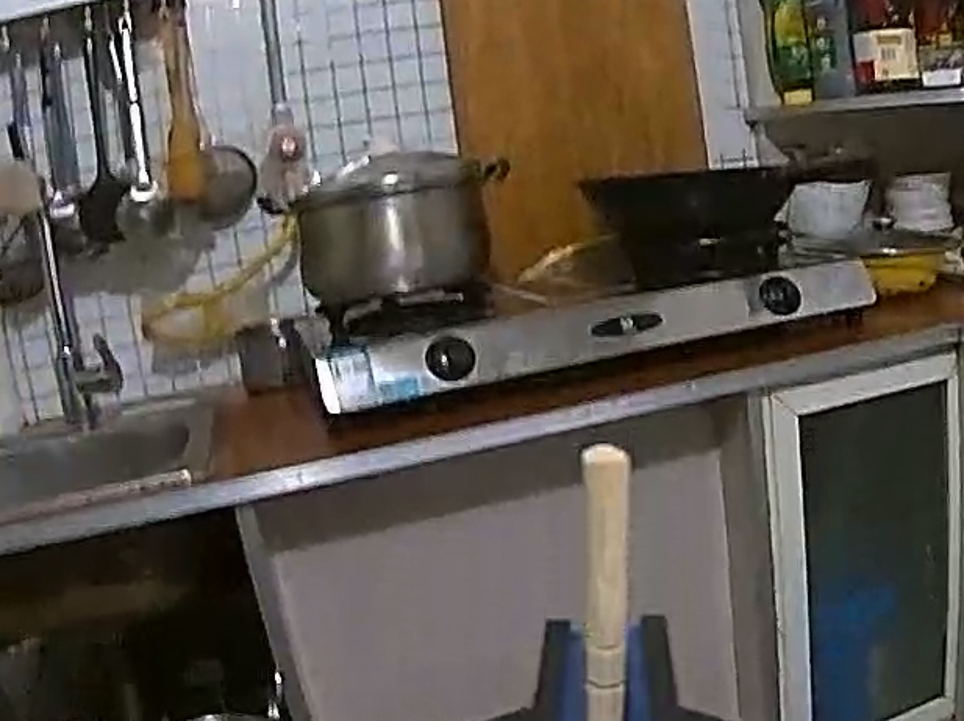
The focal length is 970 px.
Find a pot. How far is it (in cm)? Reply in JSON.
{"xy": [400, 225], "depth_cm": 110.8}
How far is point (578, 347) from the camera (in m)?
1.091
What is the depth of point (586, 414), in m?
1.022
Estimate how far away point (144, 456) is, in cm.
104.3
